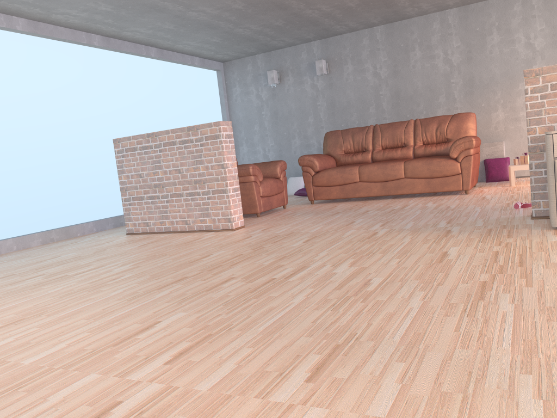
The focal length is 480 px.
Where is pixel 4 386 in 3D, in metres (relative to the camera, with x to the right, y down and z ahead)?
(-0.90, 0.58, 1.58)

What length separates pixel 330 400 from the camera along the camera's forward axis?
1246 millimetres

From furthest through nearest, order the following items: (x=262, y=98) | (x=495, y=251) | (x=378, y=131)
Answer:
1. (x=262, y=98)
2. (x=378, y=131)
3. (x=495, y=251)

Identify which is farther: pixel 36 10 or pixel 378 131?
pixel 378 131

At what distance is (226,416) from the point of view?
123 centimetres

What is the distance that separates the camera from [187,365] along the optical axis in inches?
62.0

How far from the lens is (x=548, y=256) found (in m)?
2.42

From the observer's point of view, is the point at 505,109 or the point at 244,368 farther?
the point at 505,109

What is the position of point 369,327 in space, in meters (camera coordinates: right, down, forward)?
(0.32, 0.42, 1.72)

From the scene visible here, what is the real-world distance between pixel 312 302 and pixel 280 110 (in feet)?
21.4

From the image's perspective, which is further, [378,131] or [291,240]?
[378,131]

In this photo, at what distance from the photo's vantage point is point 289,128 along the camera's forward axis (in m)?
8.25

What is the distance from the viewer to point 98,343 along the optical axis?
74.2 inches

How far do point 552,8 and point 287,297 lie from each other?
6188mm

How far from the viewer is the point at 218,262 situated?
3226mm

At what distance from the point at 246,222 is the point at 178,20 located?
2.72 meters

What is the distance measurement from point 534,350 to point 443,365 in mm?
277

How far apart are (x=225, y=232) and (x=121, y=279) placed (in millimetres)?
1708

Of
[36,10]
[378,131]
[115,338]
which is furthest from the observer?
[378,131]

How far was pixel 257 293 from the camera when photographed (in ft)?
7.71

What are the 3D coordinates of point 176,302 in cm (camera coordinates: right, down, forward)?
(-50, 46, 234)

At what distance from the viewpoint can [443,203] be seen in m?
4.95

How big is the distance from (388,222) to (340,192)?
207 cm
